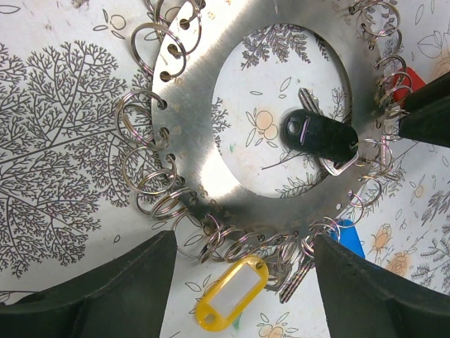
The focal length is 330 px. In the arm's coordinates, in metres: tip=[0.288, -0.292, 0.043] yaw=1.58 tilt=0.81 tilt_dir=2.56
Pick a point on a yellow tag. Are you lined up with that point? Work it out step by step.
Yellow tag: pixel (248, 275)
Going straight down, the gripper lands at: (222, 228)
Gap right in the image: about 0.017 m
Gap up in the image: about -0.030 m
Image right, in the arm's axes = (cos(yaw), sin(yaw)) = (cos(1.58), sin(1.58)) = (-0.009, 1.000)
Image up, in the arm's axes = (-sin(yaw), cos(yaw)) = (-1.000, -0.009)
Move = gap right * image right + gap up * image up = 0.017 * (-0.009, 1.000) + (-0.030) * (-1.000, -0.009) = (0.030, 0.017) m
Goal = tip + move = (0.288, -0.292) + (0.030, 0.017) = (0.318, -0.275) m
Distance to move = sqrt(0.030^2 + 0.017^2) = 0.034 m
Lined up (within 0.02 m)? 0.034 >= 0.02, so no
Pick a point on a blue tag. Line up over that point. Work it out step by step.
Blue tag: pixel (349, 239)
Going straight down, the gripper lands at: (222, 228)
Gap right in the image: about 0.093 m
Gap up in the image: about -0.022 m
Image right, in the arm's axes = (cos(yaw), sin(yaw)) = (cos(1.58), sin(1.58)) = (-0.009, 1.000)
Image up, in the arm's axes = (-sin(yaw), cos(yaw)) = (-1.000, -0.009)
Move = gap right * image right + gap up * image up = 0.093 * (-0.009, 1.000) + (-0.022) * (-1.000, -0.009) = (0.021, 0.093) m
Goal = tip + move = (0.288, -0.292) + (0.021, 0.093) = (0.309, -0.199) m
Distance to move = sqrt(0.021^2 + 0.093^2) = 0.095 m
Already lined up (within 0.02 m)? 0.095 >= 0.02, so no
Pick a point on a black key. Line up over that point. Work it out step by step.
Black key: pixel (311, 132)
Going straight down, the gripper lands at: (222, 228)
Gap right in the image: about 0.049 m
Gap up in the image: about 0.048 m
Image right, in the arm's axes = (cos(yaw), sin(yaw)) = (cos(1.58), sin(1.58)) = (-0.009, 1.000)
Image up, in the arm's axes = (-sin(yaw), cos(yaw)) = (-1.000, -0.009)
Move = gap right * image right + gap up * image up = 0.049 * (-0.009, 1.000) + 0.048 * (-1.000, -0.009) = (-0.048, 0.049) m
Goal = tip + move = (0.288, -0.292) + (-0.048, 0.049) = (0.240, -0.243) m
Distance to move = sqrt((-0.048)^2 + 0.049^2) = 0.069 m
Already lined up (within 0.02 m)? 0.069 >= 0.02, so no
